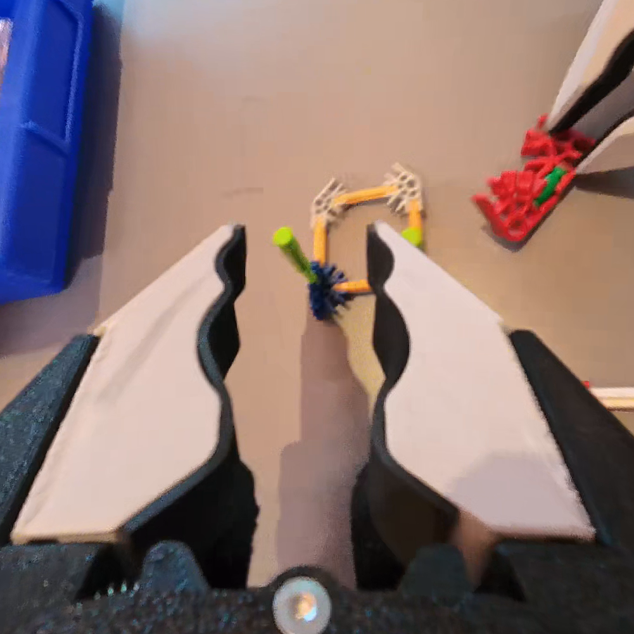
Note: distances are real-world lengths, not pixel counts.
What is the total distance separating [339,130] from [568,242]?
0.335 feet

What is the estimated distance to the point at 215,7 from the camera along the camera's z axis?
25.6 centimetres

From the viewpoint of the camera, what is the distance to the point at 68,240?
24.8 centimetres

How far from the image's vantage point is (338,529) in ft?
0.581

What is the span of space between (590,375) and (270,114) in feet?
0.551

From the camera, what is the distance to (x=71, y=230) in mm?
249

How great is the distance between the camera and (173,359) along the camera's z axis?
0.289 ft

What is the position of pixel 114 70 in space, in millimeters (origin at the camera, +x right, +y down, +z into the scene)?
(-110, -135, 268)

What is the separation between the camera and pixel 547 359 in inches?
3.49

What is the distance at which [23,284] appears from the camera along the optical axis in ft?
0.685

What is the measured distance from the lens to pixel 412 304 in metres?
0.101

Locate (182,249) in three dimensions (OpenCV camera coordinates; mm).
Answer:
(-60, -31, 225)

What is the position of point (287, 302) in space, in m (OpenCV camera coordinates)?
(-0.012, -0.007, 0.203)

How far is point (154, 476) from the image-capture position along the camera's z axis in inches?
2.75
